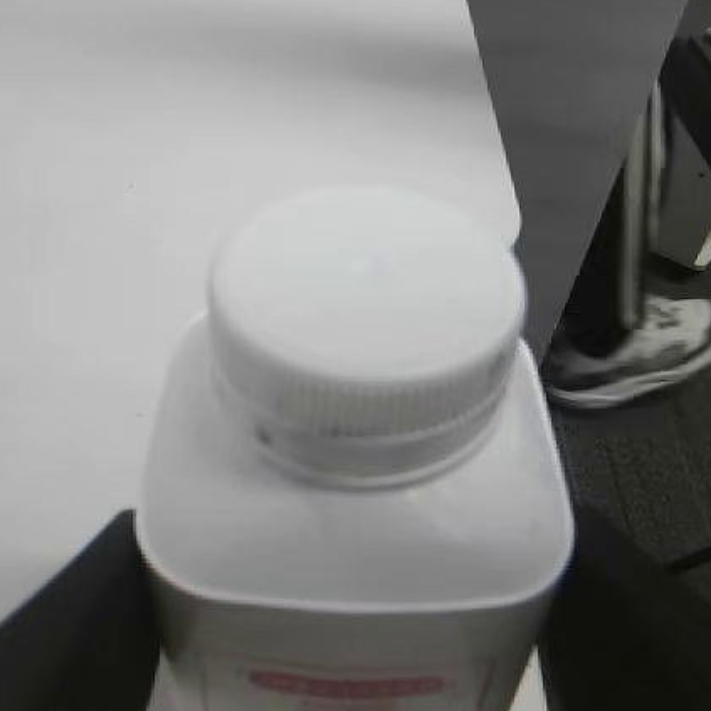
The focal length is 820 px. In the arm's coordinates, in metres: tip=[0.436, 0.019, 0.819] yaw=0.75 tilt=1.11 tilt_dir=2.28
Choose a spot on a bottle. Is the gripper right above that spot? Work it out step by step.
Bottle: pixel (357, 533)
Spot straight below the gripper: (356, 573)
Gap right in the picture: about -0.003 m
Gap up in the picture: about -0.007 m (measured parallel to the ground, though from here the point appears above the landing spot)
Picture right, in the arm's axes = (cos(yaw), sin(yaw)) = (cos(0.75), sin(0.75)) = (0.732, 0.682)
Picture up, in the arm's axes = (-sin(yaw), cos(yaw)) = (-0.682, 0.732)
Move = gap right * picture right + gap up * picture up = -0.003 * (0.732, 0.682) + (-0.007) * (-0.682, 0.732) = (0.003, -0.007) m
Target = tip + move = (0.436, 0.019) + (0.003, -0.007) = (0.439, 0.012) m
Distance to move = sqrt(0.003^2 + (-0.007)^2) = 0.008 m
Lined up (within 0.02 m)? 0.008 < 0.02, so yes
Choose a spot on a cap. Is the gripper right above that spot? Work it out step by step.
Cap: pixel (367, 315)
Spot straight below the gripper: (356, 573)
Gap right in the picture: about -0.003 m
Gap up in the picture: about 0.008 m
Picture right, in the arm's axes = (cos(yaw), sin(yaw)) = (cos(0.75), sin(0.75)) = (0.732, 0.682)
Picture up, in the arm's axes = (-sin(yaw), cos(yaw)) = (-0.682, 0.732)
Move = gap right * picture right + gap up * picture up = -0.003 * (0.732, 0.682) + 0.008 * (-0.682, 0.732) = (-0.008, 0.004) m
Target = tip + move = (0.436, 0.019) + (-0.008, 0.004) = (0.428, 0.023) m
Distance to move = sqrt((-0.008)^2 + 0.004^2) = 0.009 m
Lined up (within 0.02 m)? 0.009 < 0.02, so yes
